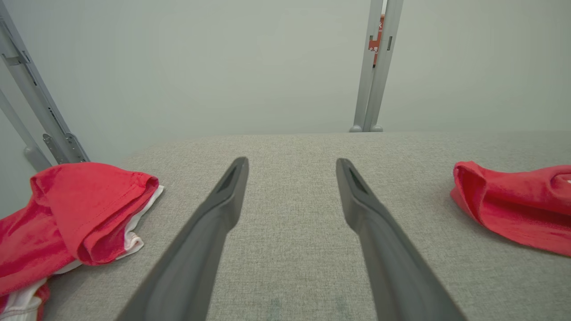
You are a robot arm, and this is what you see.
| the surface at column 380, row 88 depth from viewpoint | 63.3 cm. |
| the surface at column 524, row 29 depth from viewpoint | 53.5 cm. |
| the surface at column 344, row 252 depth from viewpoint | 19.2 cm. |
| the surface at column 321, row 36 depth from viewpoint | 56.2 cm. |
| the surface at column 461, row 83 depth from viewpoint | 61.8 cm. |
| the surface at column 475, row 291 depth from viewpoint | 16.0 cm. |
